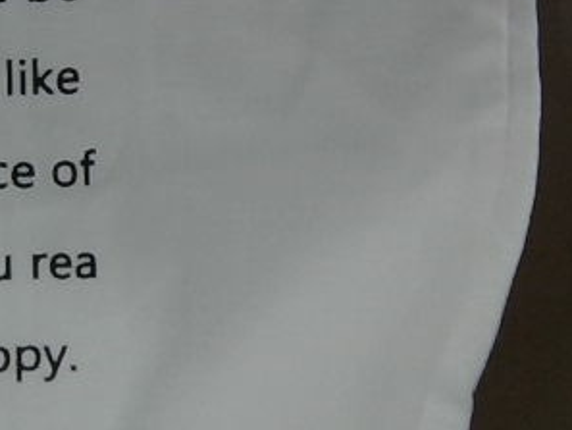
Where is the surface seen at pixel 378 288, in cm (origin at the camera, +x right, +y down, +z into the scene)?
(2.1, 1.6, 20.3)

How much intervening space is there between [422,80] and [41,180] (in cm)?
9.3

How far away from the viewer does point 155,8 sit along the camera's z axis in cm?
20.9

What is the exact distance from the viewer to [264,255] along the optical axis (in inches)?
8.20

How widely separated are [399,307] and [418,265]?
0.034 ft

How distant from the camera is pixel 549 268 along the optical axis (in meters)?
0.206

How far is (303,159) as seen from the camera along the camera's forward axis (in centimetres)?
20.7

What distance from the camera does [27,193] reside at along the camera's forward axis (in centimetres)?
21.2

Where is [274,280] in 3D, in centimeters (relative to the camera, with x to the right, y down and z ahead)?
(-0.3, 1.5, 20.8)

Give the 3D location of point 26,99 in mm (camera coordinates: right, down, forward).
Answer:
(-63, -28, 211)

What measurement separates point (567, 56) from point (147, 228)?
0.341 ft

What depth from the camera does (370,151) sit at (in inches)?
8.09

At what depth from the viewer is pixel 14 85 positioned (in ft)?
0.691

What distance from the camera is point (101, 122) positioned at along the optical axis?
21.0cm

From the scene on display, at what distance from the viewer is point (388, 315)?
7.93 inches

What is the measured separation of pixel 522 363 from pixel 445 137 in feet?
0.178

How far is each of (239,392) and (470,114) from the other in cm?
8.3

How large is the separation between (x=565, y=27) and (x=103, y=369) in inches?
5.23
